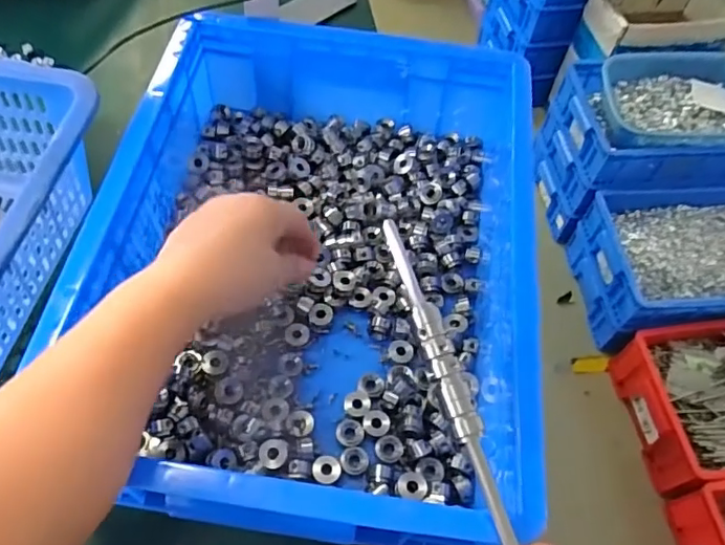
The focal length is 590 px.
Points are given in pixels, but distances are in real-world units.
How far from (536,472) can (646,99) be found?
1422mm

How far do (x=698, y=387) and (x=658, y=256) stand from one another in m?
0.30

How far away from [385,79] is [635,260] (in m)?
0.98

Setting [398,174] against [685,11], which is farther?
[685,11]

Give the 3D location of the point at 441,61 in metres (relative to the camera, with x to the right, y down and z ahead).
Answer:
(0.068, -0.184, 0.533)

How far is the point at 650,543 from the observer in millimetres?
1190

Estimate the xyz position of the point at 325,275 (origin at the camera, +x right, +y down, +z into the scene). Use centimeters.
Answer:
(-3.1, 0.3, 48.5)

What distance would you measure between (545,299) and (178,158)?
1.15 metres

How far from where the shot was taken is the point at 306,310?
1.553ft

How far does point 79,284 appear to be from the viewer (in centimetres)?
37.2

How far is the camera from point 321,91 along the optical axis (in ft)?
1.91

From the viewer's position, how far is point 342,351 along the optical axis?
1.533ft

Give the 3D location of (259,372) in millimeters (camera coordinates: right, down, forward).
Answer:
(-80, 77, 445)

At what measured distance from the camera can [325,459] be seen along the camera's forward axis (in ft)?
1.33

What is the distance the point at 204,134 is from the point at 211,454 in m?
0.32

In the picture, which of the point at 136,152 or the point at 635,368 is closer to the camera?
the point at 136,152

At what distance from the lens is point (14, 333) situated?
0.42 m

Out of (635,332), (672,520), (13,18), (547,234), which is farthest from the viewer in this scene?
(547,234)

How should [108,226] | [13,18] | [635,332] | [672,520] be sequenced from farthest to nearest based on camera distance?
[635,332], [672,520], [13,18], [108,226]

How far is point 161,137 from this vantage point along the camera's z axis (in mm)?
467

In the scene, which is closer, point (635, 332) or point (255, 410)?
point (255, 410)

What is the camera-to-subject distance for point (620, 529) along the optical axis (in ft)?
3.94

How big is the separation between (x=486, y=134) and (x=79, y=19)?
507mm
